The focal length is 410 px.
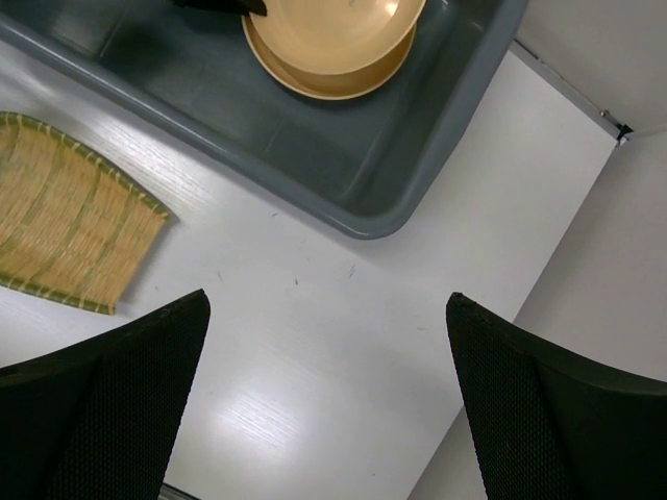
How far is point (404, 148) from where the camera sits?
42.9cm

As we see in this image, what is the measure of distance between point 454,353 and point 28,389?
11.5 cm

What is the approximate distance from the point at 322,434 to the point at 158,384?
458 millimetres

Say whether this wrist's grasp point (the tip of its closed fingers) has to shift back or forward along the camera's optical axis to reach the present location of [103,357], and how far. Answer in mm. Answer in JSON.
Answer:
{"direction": "back", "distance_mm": 64}

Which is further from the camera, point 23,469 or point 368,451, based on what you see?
point 368,451

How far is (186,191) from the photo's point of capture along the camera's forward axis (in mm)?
471

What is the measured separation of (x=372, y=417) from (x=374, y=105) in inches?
15.60

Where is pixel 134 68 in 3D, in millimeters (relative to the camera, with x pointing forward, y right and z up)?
(449, -231, 198)

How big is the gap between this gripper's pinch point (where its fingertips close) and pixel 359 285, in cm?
37.1

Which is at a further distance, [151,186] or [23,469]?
[151,186]

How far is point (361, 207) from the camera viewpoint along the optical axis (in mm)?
460

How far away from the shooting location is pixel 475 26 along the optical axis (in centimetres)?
41.2

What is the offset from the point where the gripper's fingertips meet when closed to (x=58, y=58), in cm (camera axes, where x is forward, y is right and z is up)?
(16.2, -21.3, 16.4)

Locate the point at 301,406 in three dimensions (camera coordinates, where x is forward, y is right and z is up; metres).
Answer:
(0.512, -0.052, -0.200)

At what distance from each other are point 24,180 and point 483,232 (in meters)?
0.54

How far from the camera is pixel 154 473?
0.11m

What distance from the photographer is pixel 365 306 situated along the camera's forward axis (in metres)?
0.52

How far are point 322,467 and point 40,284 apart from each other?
0.39m

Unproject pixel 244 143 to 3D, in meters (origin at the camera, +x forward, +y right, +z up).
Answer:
(0.475, -0.114, 0.121)

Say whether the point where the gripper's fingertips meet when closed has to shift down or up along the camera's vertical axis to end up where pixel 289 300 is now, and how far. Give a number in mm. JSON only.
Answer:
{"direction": "down", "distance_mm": 46}

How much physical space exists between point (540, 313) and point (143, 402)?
559mm

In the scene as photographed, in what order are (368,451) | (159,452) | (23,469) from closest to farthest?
(23,469)
(159,452)
(368,451)

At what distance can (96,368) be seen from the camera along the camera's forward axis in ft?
0.27

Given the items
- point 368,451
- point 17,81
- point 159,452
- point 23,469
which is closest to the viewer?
point 23,469

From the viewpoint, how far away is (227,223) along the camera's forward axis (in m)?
0.48

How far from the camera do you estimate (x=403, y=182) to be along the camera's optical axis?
379mm

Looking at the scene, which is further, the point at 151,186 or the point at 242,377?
the point at 242,377
